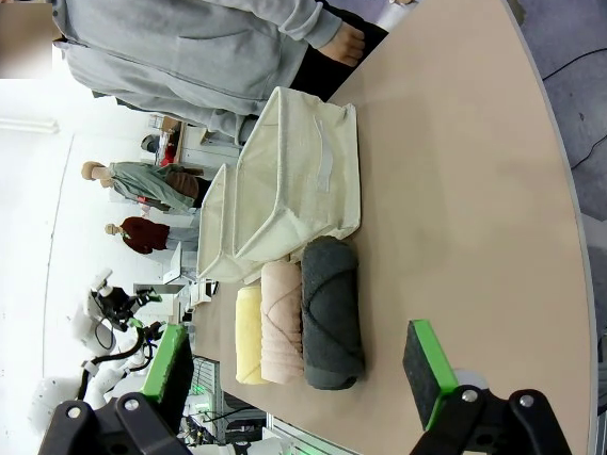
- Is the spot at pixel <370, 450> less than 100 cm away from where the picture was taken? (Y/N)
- Y
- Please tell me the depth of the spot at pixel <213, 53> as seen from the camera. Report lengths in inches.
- 27.8 in
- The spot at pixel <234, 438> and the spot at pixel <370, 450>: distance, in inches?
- 67.2 in
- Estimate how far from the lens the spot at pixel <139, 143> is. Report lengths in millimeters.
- 5480 mm
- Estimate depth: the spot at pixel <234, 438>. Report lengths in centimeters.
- 186.0 cm
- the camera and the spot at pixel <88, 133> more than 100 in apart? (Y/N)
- Y
